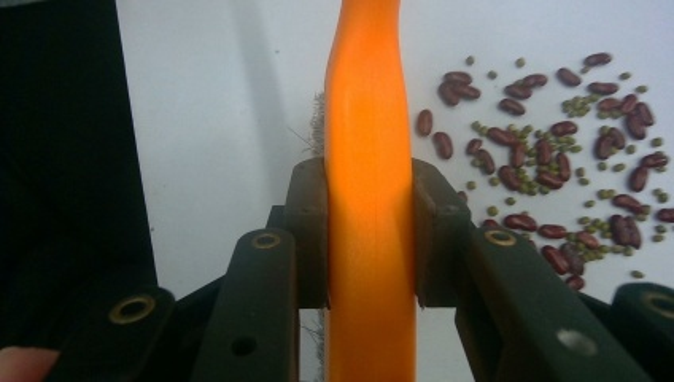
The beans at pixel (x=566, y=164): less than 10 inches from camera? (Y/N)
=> Y
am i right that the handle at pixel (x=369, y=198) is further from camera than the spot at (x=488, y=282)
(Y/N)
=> Y
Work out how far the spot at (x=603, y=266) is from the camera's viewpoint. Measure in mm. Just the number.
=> 181
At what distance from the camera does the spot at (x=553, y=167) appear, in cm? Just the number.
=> 19.2
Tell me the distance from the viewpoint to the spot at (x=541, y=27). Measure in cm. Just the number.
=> 22.0
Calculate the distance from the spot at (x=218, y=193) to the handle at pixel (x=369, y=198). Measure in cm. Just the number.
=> 12.0
